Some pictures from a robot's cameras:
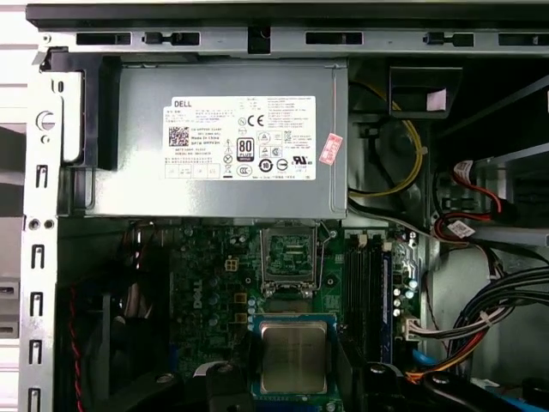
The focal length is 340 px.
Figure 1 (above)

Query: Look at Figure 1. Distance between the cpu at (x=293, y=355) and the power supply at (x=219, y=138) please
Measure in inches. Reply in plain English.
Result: My estimate is 4.3 inches.
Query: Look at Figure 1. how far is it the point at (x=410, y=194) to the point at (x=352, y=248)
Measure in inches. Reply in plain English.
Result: 3.0 inches
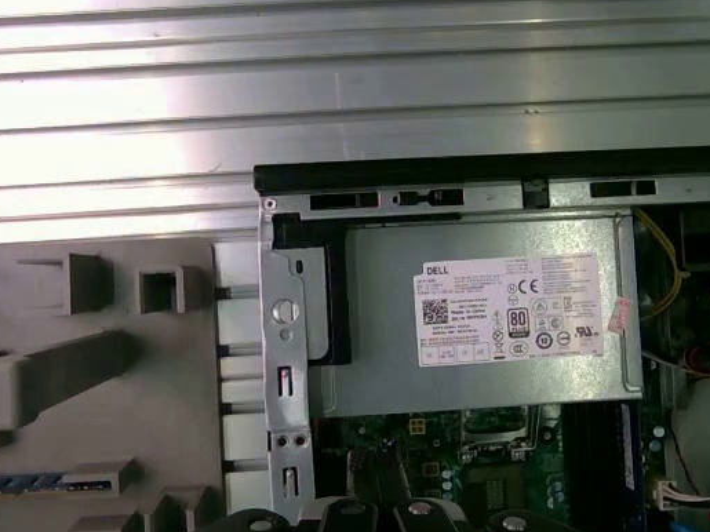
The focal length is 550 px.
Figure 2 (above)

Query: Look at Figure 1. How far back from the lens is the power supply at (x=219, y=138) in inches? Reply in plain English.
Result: The power supply at (x=219, y=138) sits about 6.8 inches away.
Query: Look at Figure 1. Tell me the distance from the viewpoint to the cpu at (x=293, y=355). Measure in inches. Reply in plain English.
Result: 5.9 inches or so.
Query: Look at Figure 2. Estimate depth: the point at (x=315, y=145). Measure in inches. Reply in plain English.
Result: 15.1 inches or so.
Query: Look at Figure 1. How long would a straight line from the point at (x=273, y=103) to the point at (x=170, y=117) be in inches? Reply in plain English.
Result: Just about 2.1 inches.
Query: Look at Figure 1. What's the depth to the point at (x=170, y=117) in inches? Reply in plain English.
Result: The depth is 6.8 inches.
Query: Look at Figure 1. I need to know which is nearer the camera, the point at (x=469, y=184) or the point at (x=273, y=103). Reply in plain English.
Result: The point at (x=273, y=103).
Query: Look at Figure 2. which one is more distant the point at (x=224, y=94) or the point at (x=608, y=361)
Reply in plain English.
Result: That would be the point at (x=224, y=94).
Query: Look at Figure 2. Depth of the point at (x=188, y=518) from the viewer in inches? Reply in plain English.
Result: The camera is 13.1 inches from the point at (x=188, y=518).
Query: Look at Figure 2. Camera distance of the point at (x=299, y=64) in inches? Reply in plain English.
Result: Maybe 15.1 inches.
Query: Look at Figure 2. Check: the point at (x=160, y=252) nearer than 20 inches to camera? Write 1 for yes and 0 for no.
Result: 1
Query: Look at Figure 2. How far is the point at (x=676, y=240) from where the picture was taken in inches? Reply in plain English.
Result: Roughly 9.2 inches.
